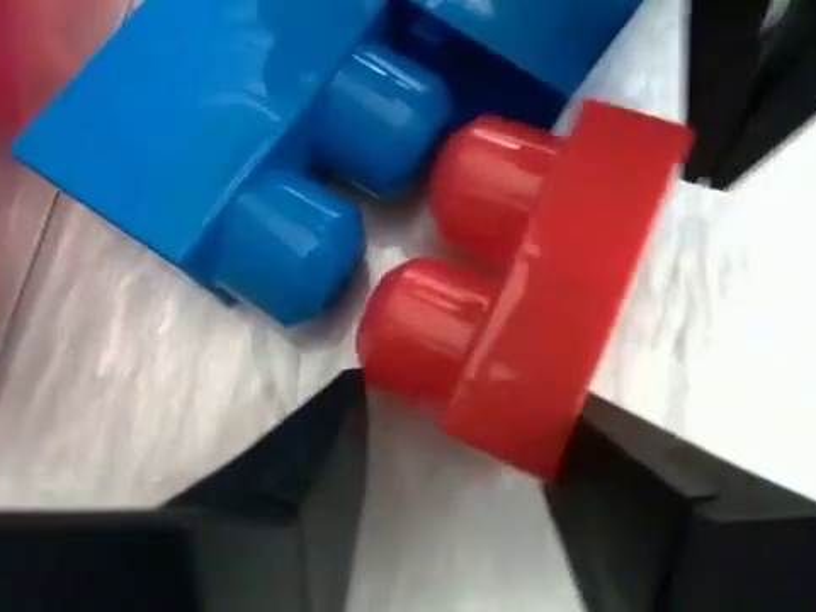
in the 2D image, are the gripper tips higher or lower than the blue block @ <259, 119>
lower
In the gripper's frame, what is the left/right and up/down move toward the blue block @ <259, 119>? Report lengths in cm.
3.4 centimetres left and 5.2 centimetres up
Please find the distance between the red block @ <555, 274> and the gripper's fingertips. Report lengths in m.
approx. 0.039 metres
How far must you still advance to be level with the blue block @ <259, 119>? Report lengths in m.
approx. 0.007 metres
